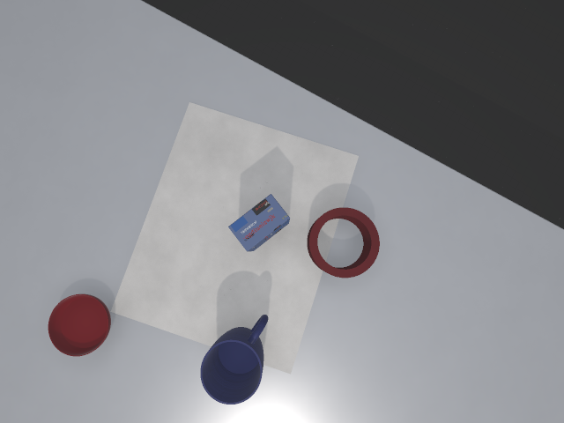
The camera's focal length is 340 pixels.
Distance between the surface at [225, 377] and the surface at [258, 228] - 0.221 m
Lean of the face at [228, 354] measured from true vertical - 90°
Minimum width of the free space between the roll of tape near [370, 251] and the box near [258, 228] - 0.034 m
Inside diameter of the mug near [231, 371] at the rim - 0.072 m
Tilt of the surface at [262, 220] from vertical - 90°
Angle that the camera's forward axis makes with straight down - 6°
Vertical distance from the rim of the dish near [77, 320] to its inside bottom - 0.017 m
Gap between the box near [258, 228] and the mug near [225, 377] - 0.089 m
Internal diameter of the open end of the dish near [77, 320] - 0.085 m
